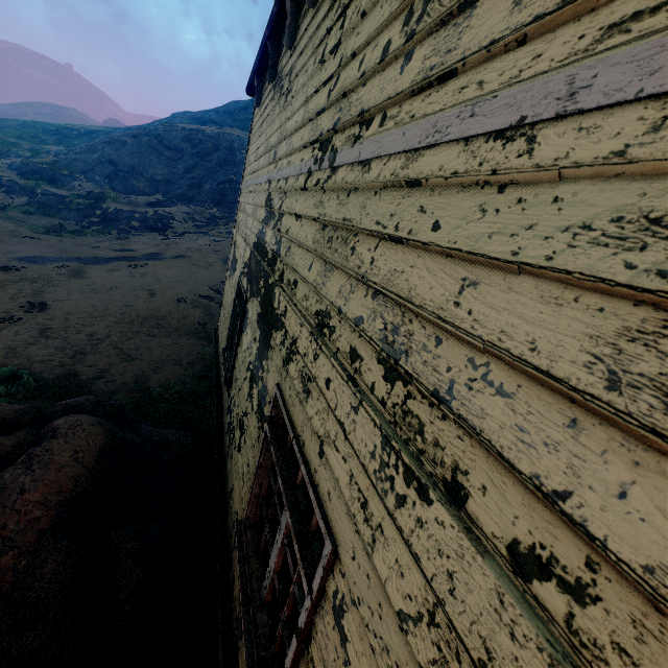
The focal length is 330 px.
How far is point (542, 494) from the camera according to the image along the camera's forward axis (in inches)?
26.6

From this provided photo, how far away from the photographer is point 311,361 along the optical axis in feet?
6.63

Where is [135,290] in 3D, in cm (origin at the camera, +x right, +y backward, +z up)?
(-772, -1297, 168)

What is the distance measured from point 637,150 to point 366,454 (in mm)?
1146

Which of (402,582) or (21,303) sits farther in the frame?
(21,303)

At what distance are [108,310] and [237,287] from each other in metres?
7.72

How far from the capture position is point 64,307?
34.9ft

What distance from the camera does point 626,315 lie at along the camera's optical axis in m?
0.60

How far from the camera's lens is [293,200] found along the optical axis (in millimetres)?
3047

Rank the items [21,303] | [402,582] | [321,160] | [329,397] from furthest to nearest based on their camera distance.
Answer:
[21,303] > [321,160] > [329,397] > [402,582]

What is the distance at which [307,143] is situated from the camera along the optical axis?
2.82 m

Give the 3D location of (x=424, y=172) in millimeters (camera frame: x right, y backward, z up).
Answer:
(325, -1203, 581)

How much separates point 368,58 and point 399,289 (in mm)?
1472

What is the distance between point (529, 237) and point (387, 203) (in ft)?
2.54

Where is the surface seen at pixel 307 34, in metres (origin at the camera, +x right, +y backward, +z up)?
(-0.28, -3.46, 3.10)

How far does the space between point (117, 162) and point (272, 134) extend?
34.6 m

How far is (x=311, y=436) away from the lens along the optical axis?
6.23ft

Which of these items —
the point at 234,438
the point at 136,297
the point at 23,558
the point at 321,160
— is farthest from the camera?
the point at 136,297

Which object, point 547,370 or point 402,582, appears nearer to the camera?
point 547,370

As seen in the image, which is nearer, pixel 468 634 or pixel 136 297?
pixel 468 634

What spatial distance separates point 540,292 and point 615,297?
0.15m

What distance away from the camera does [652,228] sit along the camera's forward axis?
22.6 inches

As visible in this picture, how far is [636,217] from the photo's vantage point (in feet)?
1.97
